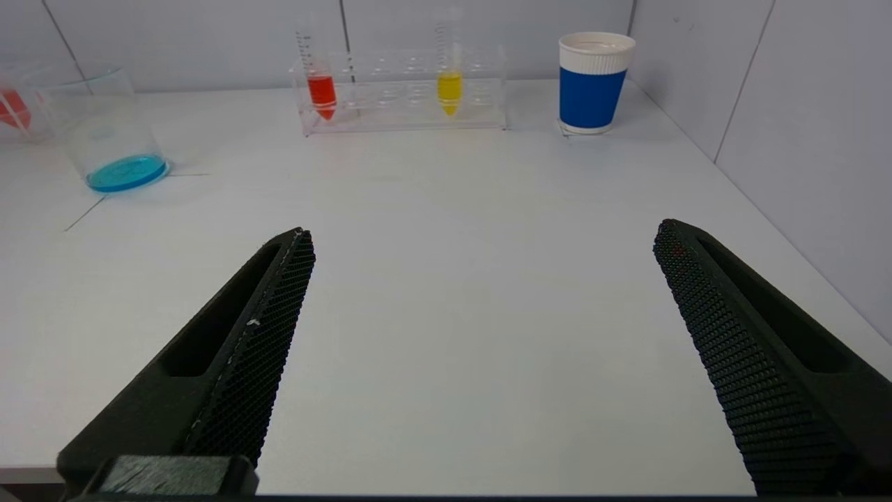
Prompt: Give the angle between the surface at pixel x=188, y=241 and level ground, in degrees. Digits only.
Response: 0

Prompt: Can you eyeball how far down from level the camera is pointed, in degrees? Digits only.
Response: 38

